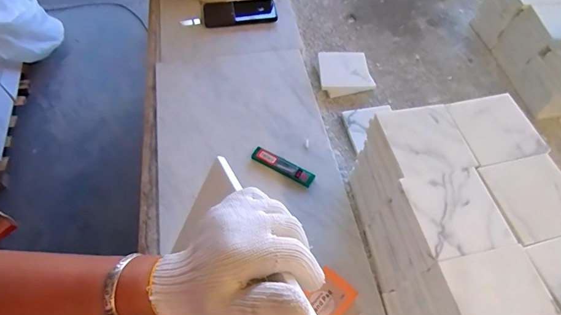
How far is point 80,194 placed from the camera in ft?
5.377

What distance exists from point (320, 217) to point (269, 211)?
31.4cm

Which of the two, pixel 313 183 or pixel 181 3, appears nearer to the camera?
pixel 313 183

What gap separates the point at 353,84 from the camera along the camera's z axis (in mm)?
745

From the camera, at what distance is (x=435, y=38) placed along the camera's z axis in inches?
33.62

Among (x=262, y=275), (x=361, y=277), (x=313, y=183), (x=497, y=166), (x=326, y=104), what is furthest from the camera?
(x=326, y=104)

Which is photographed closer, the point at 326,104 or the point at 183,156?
the point at 183,156

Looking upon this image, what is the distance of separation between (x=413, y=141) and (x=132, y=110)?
5.567ft

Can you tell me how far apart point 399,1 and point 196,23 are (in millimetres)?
504

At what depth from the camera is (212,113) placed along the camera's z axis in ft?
2.300

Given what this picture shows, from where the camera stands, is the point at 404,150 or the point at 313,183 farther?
the point at 313,183

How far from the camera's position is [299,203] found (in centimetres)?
60.3

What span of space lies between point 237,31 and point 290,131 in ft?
1.005

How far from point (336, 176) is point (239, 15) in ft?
1.564

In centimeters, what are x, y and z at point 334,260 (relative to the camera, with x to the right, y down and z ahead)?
(8.2, 15.6, 54.7)

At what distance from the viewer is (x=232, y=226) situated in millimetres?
272

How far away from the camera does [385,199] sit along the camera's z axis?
50.6 cm

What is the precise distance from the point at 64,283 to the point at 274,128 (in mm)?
455

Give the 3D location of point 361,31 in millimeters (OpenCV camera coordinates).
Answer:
(191, -295, 867)

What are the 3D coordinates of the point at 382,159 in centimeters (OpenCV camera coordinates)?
(13.2, 0.3, 47.4)

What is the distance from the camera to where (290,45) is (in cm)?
81.9

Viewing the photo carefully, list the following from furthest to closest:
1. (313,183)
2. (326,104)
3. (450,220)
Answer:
1. (326,104)
2. (313,183)
3. (450,220)

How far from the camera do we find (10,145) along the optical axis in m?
1.544
